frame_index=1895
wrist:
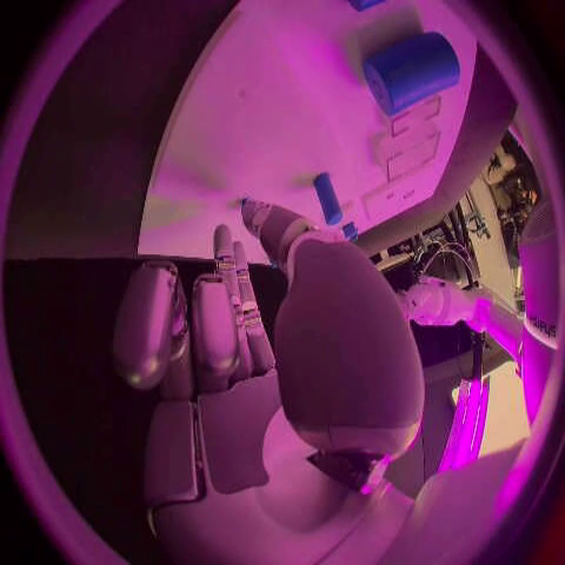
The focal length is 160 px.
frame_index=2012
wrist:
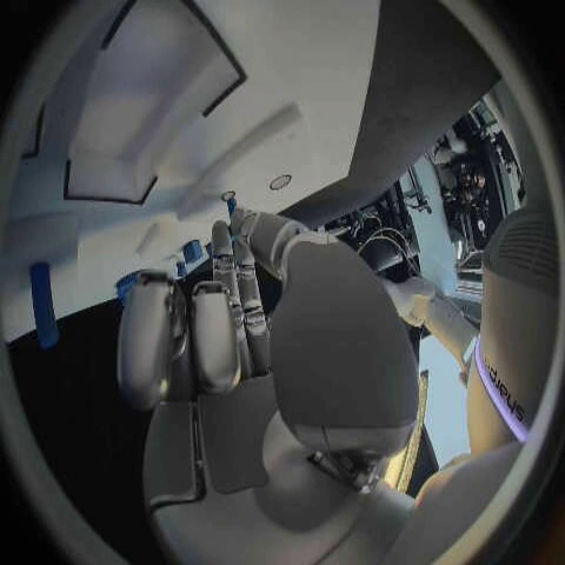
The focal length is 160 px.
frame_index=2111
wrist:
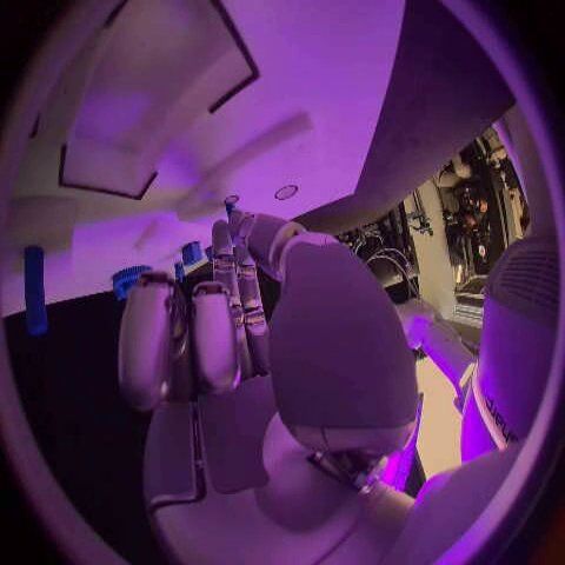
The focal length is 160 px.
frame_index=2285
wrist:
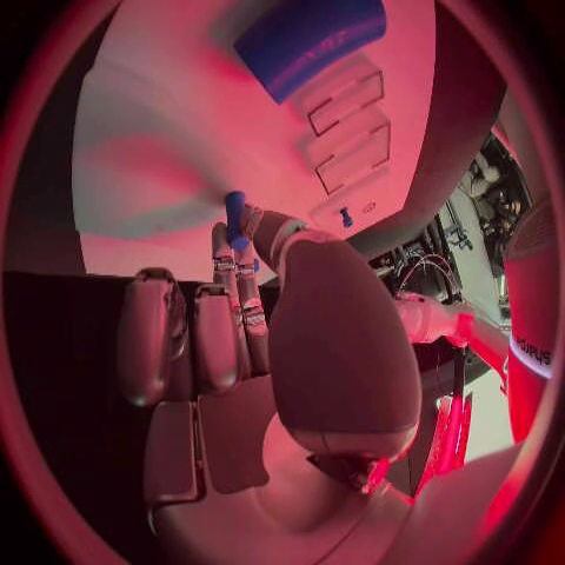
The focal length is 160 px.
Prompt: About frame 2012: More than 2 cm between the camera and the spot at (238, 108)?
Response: Yes

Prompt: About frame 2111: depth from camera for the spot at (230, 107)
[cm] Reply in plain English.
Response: The spot at (230, 107) is at a depth of 5.2 cm.

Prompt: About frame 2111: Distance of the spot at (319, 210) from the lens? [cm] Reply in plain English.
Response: The spot at (319, 210) sits 24.4 cm from the camera.

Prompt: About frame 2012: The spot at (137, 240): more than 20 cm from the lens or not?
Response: No

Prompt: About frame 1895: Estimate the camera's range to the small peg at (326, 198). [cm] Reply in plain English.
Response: Judging by eye, the small peg at (326, 198) is 12.9 cm from the camera.

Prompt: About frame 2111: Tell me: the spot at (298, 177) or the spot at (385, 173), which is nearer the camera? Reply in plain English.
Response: Checking the spot at (298, 177) against the spot at (385, 173), the one with less depth is the spot at (298, 177).

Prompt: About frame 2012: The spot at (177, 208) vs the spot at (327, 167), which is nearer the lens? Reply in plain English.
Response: Looking at the spot at (177, 208) and the spot at (327, 167), the camera sits closer to the spot at (177, 208).

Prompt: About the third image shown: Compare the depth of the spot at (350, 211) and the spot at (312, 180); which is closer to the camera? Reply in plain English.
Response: From the camera's viewpoint, the closer of the spot at (350, 211) and the spot at (312, 180) is the spot at (312, 180).

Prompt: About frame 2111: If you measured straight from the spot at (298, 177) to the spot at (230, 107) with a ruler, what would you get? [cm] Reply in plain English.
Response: The Euclidean distance from the spot at (298, 177) to the spot at (230, 107) measures 8.3 cm.

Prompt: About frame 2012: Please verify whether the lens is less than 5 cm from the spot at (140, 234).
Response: No

